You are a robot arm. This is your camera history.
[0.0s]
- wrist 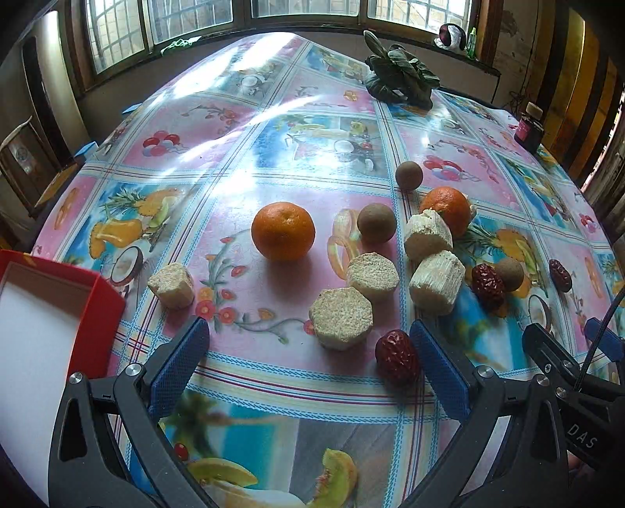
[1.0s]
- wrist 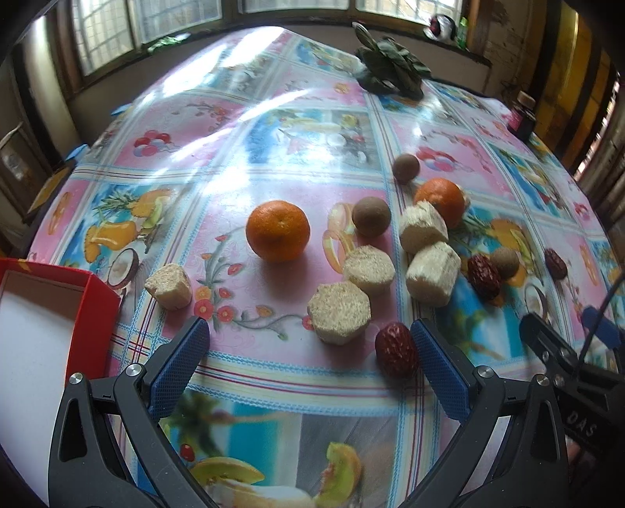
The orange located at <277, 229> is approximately 0.033 m in width.
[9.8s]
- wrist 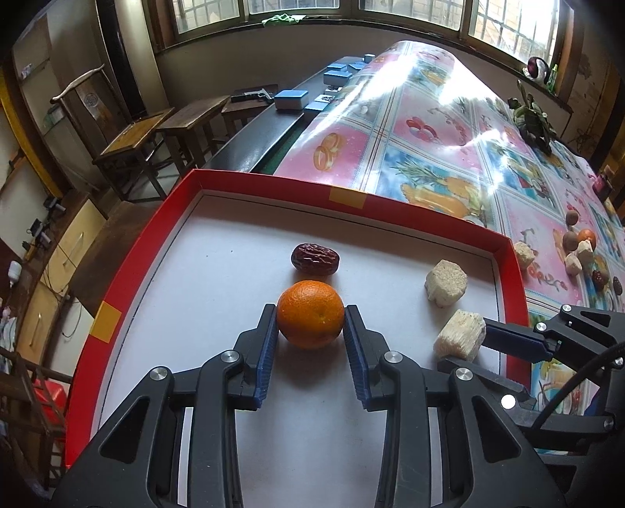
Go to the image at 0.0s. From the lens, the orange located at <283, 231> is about 0.116 m away.
